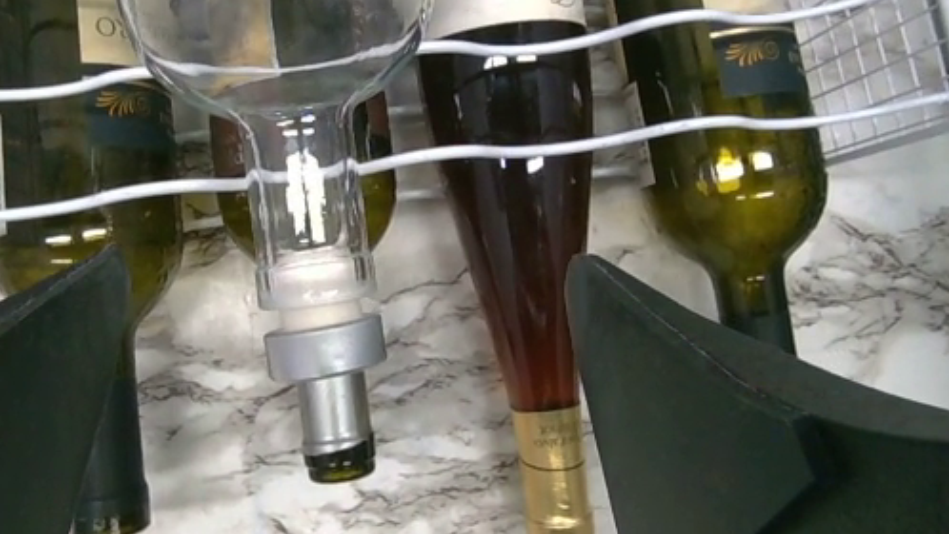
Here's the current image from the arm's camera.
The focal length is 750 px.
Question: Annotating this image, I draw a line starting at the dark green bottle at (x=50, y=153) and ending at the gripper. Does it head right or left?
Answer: right

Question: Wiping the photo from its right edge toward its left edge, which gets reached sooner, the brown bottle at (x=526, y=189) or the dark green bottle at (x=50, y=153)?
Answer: the brown bottle

